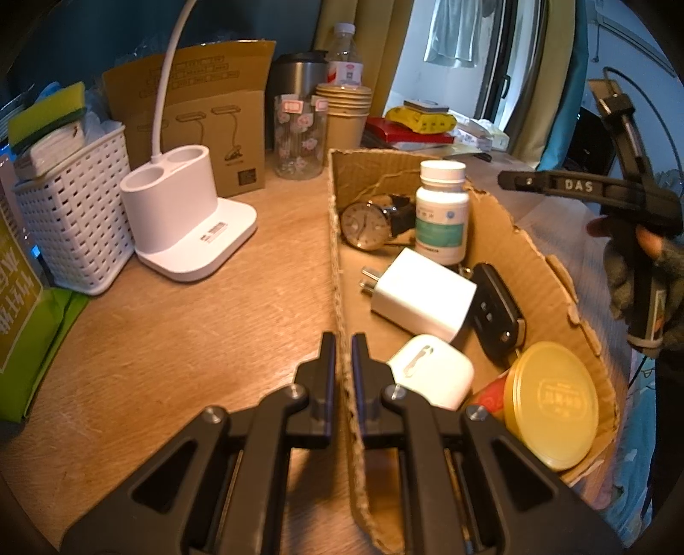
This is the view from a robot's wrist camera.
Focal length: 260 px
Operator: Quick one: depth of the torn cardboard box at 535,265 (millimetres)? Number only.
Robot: 132
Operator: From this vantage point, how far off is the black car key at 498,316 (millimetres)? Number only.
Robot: 143
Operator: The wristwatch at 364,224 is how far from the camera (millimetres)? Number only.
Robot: 202
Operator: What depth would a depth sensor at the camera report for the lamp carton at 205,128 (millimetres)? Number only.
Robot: 204
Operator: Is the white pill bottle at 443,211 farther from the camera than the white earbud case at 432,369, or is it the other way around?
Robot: white pill bottle
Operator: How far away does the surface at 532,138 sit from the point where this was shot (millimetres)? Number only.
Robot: 814
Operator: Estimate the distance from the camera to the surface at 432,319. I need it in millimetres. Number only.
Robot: 142
